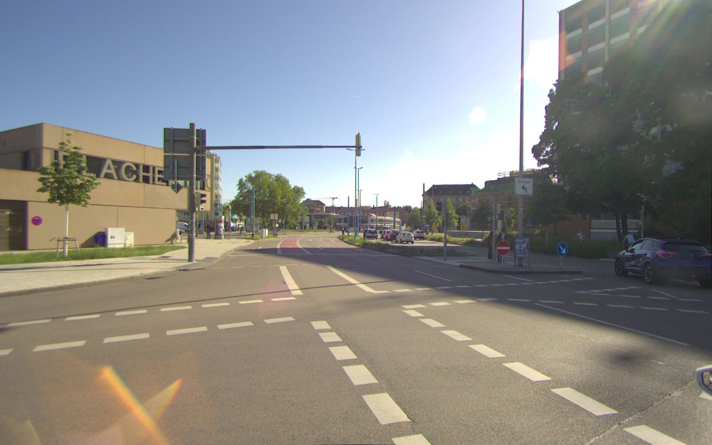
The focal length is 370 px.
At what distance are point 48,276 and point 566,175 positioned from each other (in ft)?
127

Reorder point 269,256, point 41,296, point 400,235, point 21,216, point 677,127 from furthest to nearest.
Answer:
point 400,235, point 677,127, point 21,216, point 269,256, point 41,296

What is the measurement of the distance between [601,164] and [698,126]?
5.90 m

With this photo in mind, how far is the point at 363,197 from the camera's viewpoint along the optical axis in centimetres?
7301

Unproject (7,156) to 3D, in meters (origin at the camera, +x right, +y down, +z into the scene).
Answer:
(-23.15, -4.36, 24.07)

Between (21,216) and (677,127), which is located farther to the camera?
(677,127)

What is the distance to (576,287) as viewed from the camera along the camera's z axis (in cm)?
1049

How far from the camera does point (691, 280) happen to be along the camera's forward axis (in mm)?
12819

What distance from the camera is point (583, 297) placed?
8.81m

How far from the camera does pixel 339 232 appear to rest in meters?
61.1

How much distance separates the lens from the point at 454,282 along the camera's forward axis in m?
10.5

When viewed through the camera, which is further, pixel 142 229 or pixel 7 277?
pixel 142 229

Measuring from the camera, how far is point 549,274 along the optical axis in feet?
44.2

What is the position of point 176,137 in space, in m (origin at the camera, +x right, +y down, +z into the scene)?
(-8.58, -3.97, 17.17)

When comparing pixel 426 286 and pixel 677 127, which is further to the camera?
pixel 677 127

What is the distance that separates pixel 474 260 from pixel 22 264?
1926 cm

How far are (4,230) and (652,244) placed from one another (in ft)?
104

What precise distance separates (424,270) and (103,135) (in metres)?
25.0

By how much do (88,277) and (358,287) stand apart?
7459 millimetres

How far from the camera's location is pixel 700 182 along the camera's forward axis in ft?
84.5

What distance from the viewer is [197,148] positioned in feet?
57.0

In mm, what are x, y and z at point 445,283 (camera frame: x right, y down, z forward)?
(2441, 1583, 10288)

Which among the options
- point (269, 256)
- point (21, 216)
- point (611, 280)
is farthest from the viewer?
point (21, 216)
